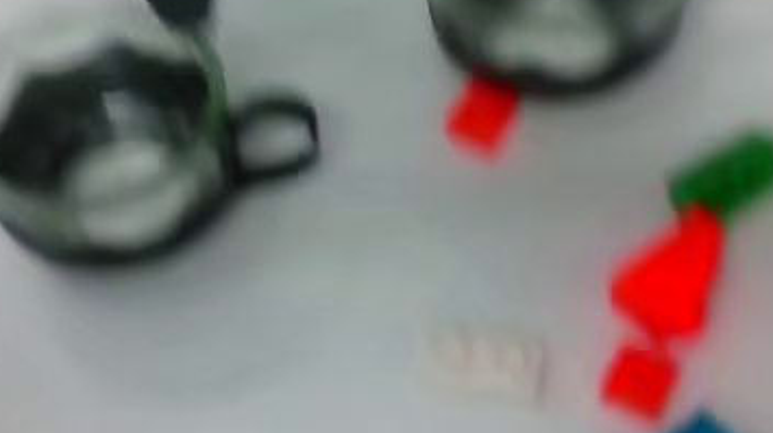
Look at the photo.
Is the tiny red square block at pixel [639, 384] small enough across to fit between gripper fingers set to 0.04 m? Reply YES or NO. YES
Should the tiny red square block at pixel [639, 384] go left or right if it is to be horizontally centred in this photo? Left
